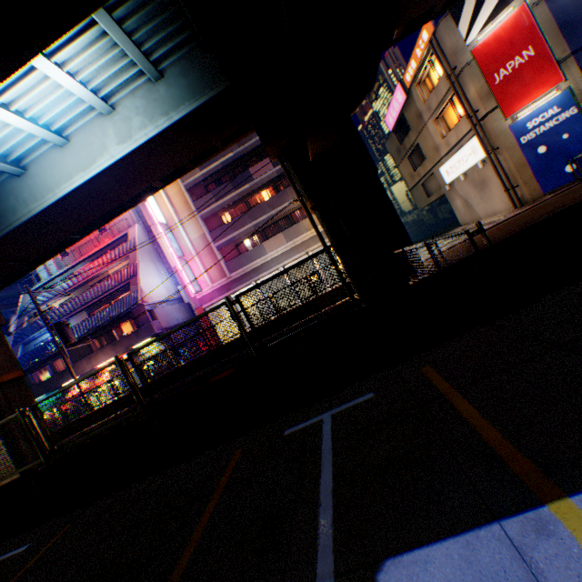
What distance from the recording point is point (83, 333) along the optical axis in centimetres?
2859

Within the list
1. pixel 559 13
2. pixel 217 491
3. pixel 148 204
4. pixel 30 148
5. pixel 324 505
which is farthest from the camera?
pixel 148 204

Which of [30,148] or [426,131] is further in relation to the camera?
[426,131]

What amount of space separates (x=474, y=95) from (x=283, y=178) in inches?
597

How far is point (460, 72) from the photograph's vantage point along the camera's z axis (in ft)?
56.1

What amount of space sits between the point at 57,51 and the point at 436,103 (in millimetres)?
22358

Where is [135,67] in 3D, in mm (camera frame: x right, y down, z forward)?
(-4304, -6161, 8031)

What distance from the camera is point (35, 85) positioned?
7.24 meters

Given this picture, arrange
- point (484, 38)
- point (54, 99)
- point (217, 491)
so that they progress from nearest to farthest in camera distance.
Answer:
point (217, 491) < point (54, 99) < point (484, 38)

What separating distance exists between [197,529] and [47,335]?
39.4 m

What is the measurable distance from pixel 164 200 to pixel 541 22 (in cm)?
2774

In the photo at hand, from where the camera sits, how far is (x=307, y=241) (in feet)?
84.7

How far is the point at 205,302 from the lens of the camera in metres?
27.5

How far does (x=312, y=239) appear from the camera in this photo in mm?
25750

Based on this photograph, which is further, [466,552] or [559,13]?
[559,13]

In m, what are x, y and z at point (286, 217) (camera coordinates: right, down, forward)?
(-0.38, -6.88, 27.34)

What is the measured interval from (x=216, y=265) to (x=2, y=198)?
17.9 m

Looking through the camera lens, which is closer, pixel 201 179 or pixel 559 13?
pixel 559 13

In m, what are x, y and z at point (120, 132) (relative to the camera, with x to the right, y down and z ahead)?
(-5.07, -4.72, 8.66)

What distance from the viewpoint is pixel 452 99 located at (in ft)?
65.1

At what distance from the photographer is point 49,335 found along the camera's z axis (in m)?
32.4

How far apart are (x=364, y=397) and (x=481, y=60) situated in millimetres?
20939

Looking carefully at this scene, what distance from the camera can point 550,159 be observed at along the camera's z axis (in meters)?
15.6
